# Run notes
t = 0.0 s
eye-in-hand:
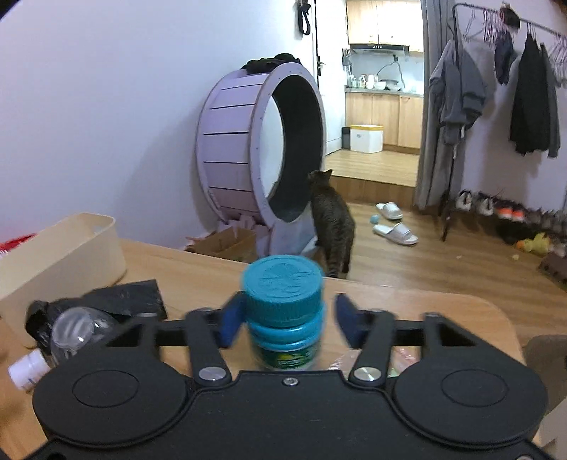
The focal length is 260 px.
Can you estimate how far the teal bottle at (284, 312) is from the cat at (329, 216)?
0.958 m
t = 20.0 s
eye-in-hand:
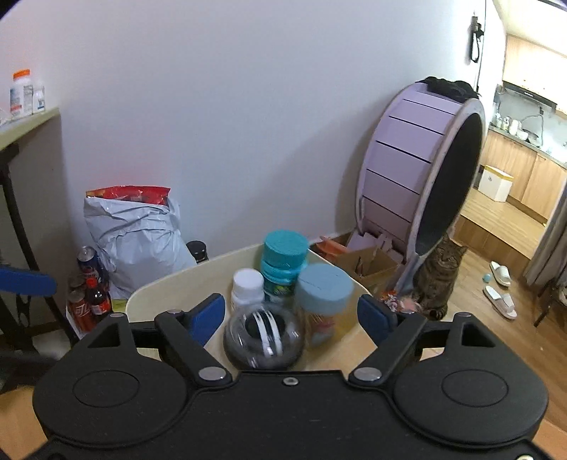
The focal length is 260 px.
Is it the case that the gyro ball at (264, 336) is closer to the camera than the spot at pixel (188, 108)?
yes
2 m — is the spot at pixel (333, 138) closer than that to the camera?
yes
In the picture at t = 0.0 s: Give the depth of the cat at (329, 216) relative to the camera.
1.062 m
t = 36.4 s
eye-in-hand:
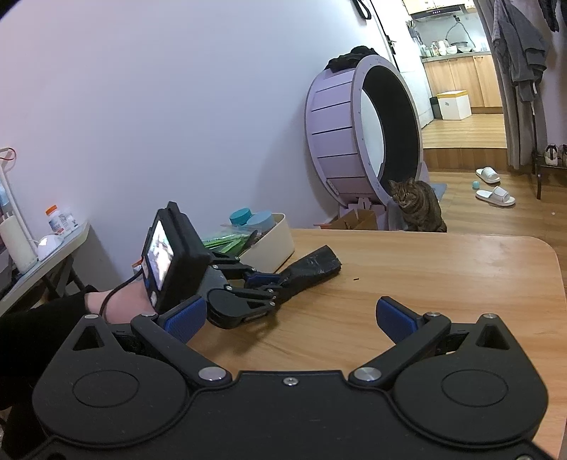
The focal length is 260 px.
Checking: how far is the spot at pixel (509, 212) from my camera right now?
1.056 m
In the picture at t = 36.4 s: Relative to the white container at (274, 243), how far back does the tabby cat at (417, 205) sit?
0.617 m
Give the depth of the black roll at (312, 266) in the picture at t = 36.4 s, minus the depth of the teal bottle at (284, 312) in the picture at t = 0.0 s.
0.263 m
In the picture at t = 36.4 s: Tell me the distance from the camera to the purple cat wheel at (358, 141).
1.002 m
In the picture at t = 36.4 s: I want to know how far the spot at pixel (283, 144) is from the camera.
1.246 m
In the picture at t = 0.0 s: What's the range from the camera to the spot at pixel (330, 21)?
2.214 m
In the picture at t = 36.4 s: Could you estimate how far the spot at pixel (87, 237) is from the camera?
0.715 m
